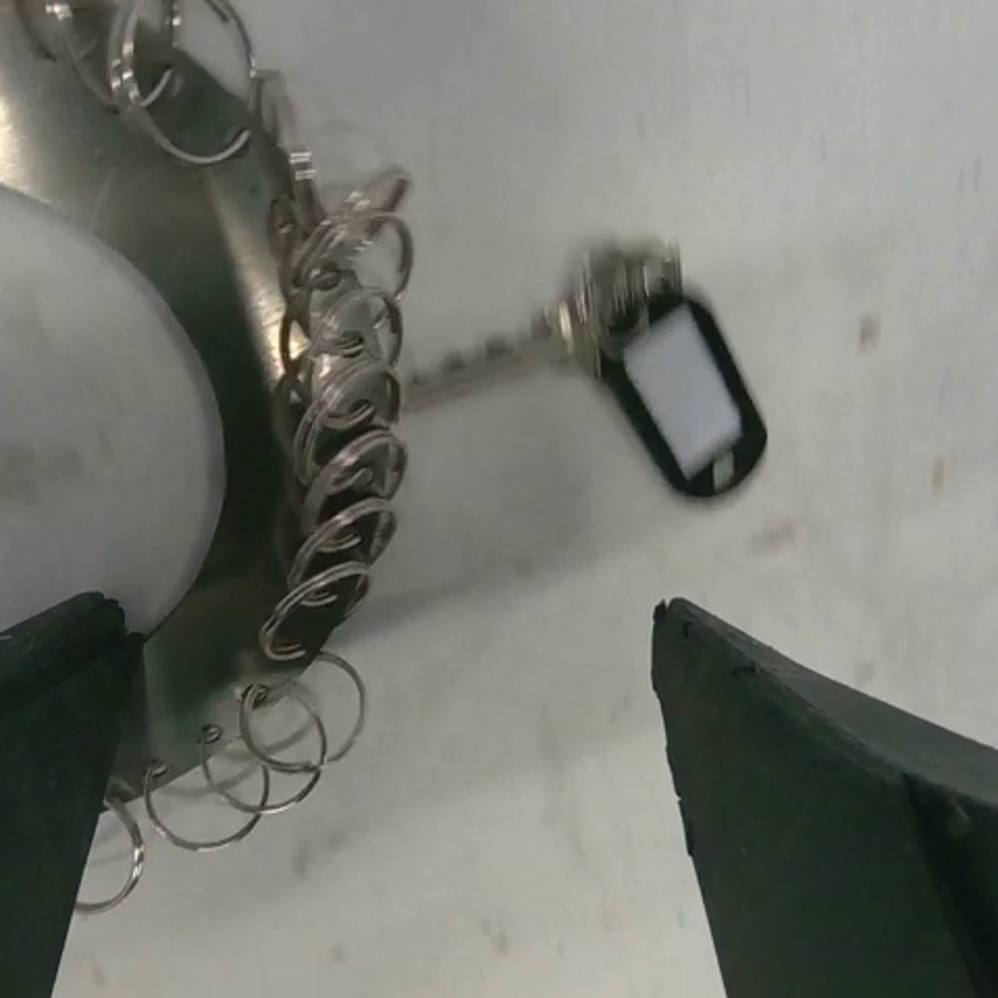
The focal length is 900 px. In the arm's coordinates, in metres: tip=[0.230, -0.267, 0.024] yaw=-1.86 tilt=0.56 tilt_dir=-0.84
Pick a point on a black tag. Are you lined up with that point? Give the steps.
Black tag: pixel (674, 379)
Going straight down, the gripper lands at: (364, 576)
Error right in the image ~ 0.058 m
Error up in the image ~ 0.032 m
Image right, in the arm's axes = (cos(yaw), sin(yaw)) = (cos(-1.86), sin(-1.86)) = (-0.285, -0.958)
Image up, in the arm's axes = (-sin(yaw), cos(yaw)) = (0.958, -0.285)
Move = error right * image right + error up * image up = 0.058 * (-0.285, -0.958) + 0.032 * (0.958, -0.285) = (0.014, -0.065) m
Goal = tip + move = (0.230, -0.267) + (0.014, -0.065) = (0.244, -0.332) m
Distance to move = sqrt(0.014**2 + (-0.065)**2) = 0.066 m
Lined up (within 0.02 m)? 0.066 >= 0.02, so no
